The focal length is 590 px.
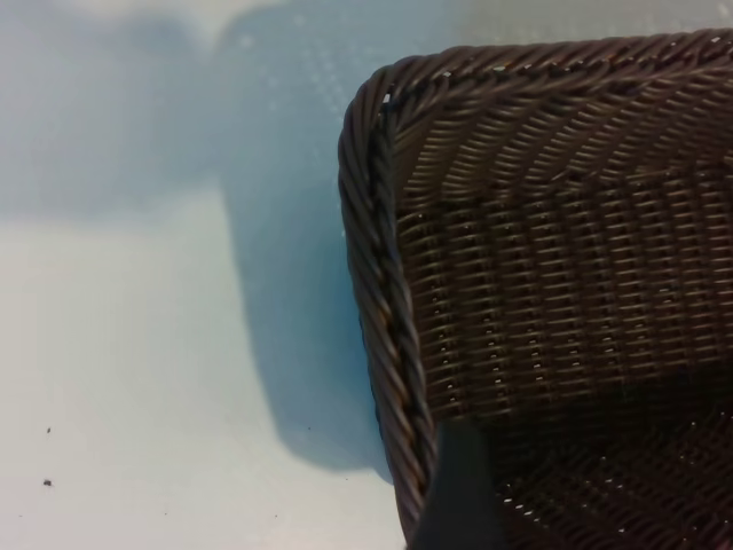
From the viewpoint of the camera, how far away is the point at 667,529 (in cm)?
23.2

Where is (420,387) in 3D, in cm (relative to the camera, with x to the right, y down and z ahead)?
(1.4, 3.9, 18.1)

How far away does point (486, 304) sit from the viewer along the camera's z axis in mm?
264

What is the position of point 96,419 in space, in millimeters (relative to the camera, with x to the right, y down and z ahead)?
(-107, 62, 230)

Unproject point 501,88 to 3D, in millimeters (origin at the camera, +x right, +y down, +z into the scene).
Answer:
(41, -56, 193)

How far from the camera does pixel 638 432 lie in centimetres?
27.8

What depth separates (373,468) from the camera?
265mm

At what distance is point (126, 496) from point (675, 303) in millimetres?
257

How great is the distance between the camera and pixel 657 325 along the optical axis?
0.284 meters

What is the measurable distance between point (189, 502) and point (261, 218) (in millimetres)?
119

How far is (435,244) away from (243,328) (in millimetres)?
90

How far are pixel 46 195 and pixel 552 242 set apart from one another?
0.213 meters

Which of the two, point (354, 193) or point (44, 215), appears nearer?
point (354, 193)

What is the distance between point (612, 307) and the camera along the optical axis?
278mm

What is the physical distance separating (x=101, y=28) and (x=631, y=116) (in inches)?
8.52

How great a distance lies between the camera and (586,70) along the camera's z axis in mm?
202

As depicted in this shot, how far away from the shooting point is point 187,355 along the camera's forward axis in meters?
0.244

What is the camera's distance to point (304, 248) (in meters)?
0.263

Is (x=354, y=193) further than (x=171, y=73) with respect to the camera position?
No

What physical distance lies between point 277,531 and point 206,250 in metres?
0.121
